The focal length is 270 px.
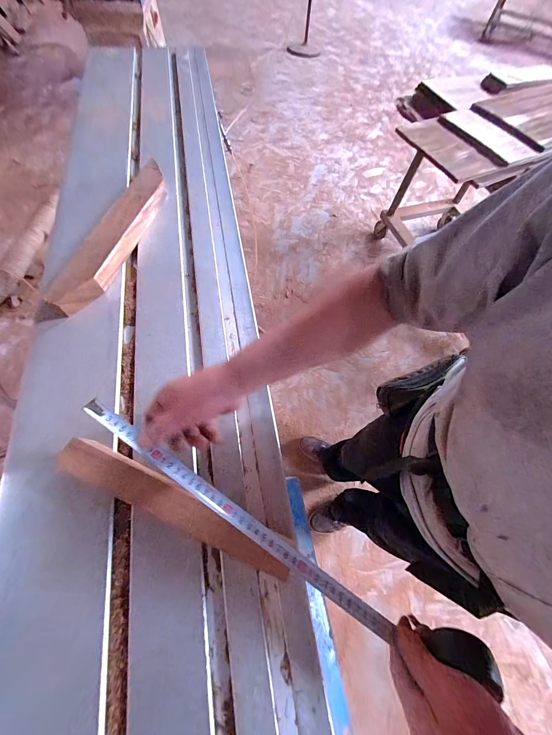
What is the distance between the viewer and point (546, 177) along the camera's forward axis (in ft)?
0.573

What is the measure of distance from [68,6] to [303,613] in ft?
10.008

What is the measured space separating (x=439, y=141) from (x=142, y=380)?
1109 mm

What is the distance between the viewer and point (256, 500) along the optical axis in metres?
0.378

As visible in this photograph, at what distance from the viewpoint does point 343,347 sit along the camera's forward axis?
327mm

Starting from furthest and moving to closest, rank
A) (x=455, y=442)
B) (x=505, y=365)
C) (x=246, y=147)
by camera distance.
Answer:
(x=246, y=147), (x=455, y=442), (x=505, y=365)

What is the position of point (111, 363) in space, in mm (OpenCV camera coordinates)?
(-269, -8, 444)

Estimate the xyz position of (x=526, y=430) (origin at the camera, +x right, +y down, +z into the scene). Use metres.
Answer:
(0.187, 0.046, 0.196)

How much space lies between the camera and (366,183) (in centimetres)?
198.4

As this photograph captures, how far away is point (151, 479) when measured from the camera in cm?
33.5

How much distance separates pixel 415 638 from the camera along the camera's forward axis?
10.81 inches

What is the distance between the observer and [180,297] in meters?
0.509

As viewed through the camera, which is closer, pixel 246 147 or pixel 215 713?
pixel 215 713

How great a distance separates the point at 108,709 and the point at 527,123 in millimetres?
1583

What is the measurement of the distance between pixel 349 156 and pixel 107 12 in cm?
181.7

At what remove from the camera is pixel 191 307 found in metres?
0.500

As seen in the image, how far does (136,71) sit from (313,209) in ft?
4.241

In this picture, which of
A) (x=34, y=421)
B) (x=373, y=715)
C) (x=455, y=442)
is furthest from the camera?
(x=373, y=715)

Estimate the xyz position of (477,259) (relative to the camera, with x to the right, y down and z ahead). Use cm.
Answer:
(16.9, -9.1, 21.4)

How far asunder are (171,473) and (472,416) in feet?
1.042

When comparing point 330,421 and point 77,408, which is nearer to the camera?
point 77,408

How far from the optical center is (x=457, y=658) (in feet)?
0.848

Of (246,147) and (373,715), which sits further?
(246,147)
